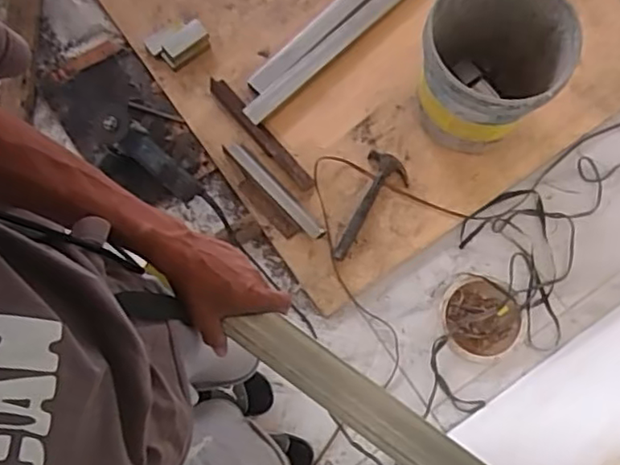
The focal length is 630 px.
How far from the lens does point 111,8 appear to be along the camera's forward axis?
1599 millimetres

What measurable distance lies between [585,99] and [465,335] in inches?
25.59

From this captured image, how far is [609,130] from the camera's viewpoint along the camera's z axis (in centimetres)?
150.7

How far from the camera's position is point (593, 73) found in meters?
1.522

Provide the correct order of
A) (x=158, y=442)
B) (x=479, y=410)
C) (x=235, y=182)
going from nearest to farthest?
1. (x=158, y=442)
2. (x=479, y=410)
3. (x=235, y=182)

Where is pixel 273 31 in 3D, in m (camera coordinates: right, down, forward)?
(-0.089, -0.494, 1.561)

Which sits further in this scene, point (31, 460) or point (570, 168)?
point (570, 168)

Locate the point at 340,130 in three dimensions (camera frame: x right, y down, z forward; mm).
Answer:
(73, -243, 1507)

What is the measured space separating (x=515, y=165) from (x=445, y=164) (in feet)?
0.532

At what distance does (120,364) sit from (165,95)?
3.858ft

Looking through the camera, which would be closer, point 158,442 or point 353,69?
point 158,442

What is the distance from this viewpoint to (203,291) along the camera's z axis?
23.49 inches

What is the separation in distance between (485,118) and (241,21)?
66.9cm

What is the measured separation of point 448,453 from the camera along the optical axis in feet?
1.982

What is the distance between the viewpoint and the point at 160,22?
157.7 cm

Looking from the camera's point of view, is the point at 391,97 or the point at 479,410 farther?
the point at 391,97

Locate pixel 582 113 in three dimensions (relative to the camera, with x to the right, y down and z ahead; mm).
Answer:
(658, -288, 1506)

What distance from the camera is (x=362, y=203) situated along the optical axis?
1.459 m

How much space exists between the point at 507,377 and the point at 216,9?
43.99 inches

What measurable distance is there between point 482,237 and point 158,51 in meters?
0.894

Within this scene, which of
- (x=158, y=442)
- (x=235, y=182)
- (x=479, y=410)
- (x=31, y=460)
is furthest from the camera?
(x=235, y=182)

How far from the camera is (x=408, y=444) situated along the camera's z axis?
23.88 inches

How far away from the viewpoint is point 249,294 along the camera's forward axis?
0.614 m
